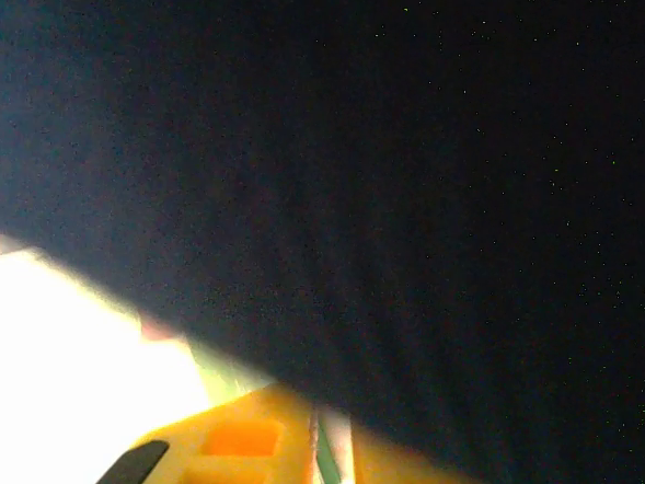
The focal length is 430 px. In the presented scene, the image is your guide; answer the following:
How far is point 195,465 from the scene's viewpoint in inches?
2.32

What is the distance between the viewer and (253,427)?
70mm

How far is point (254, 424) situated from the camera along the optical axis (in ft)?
0.227

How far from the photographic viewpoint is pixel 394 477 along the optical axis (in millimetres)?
55

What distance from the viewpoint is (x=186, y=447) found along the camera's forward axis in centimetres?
6.3

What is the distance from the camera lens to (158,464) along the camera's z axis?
0.191 feet

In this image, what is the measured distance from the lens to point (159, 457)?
6.0 centimetres

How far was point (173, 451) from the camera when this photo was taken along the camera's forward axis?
61mm

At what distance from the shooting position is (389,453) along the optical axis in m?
0.057
